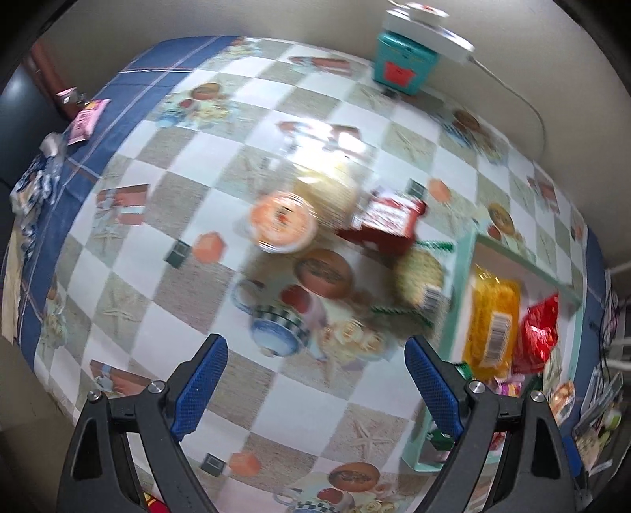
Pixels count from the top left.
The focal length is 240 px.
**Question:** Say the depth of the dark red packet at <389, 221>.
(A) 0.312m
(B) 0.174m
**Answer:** B

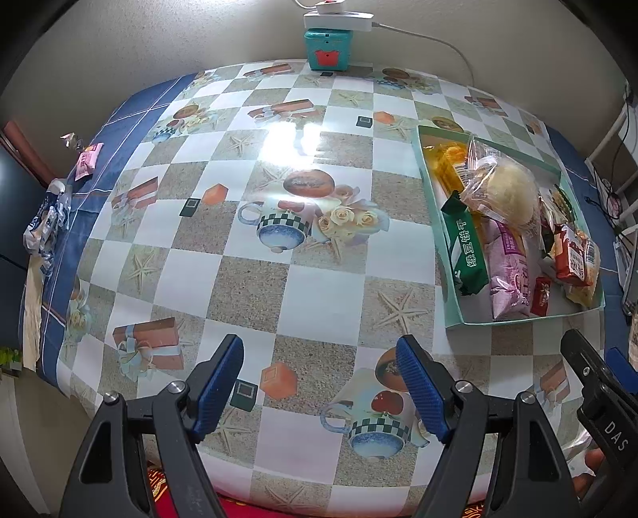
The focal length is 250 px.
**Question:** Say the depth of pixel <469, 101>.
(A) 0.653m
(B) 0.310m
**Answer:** B

